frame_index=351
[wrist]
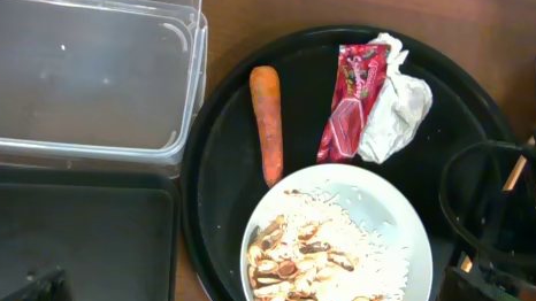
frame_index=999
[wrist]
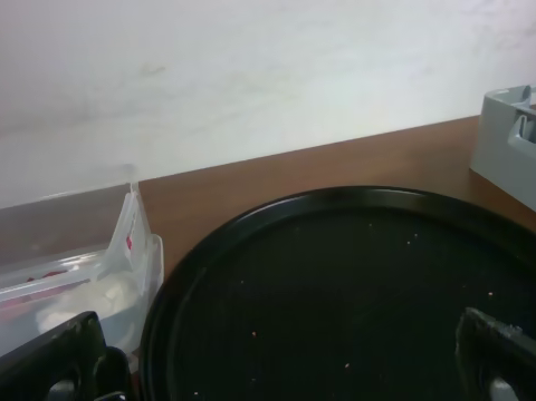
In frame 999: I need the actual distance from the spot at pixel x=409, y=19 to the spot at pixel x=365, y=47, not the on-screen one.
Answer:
8.0 centimeters
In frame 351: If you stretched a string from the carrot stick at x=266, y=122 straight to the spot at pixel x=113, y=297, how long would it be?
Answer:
21.8 centimeters
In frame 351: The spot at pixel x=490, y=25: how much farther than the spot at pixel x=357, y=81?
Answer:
7.5 centimeters
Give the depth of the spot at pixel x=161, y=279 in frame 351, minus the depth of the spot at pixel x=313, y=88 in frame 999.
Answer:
-24.9 centimeters
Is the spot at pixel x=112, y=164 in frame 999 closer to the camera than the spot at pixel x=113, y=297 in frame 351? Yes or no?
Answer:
no
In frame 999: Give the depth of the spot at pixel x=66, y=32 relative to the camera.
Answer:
50.6 centimeters
